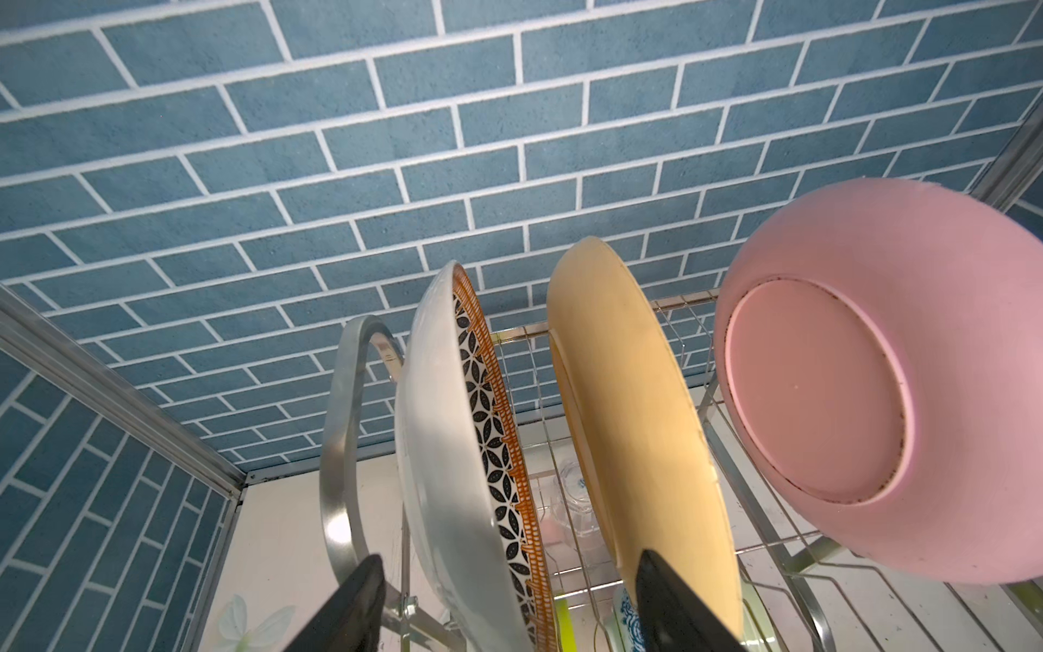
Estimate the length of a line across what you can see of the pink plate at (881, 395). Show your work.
Actual size ~ 17.3 cm
Edge pixels: (878, 179), (878, 560)
Size in pixels = 560 - 179 = 381 px
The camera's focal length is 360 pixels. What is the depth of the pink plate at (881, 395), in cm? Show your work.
Distance = focal length * actual size / size in pixels = 360 * 17.3 / 381 = 16.3 cm
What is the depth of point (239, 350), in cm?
48.0
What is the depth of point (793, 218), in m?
0.188
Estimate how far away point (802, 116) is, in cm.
39.7
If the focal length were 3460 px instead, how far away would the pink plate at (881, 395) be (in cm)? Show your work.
Distance = focal length * actual size / size in pixels = 3460 * 17.3 / 381 = 157.1 cm
